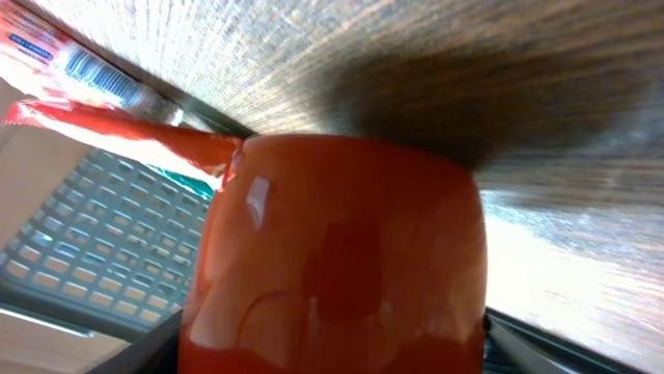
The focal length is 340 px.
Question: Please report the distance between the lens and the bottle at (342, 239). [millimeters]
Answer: 62 mm

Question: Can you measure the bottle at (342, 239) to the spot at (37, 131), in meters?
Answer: 0.969 m

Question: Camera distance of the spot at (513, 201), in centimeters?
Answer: 7.7 cm

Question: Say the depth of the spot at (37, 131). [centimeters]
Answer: 75.6 cm

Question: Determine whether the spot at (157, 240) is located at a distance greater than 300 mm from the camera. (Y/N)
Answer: Y

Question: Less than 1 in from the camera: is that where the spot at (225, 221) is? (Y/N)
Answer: N

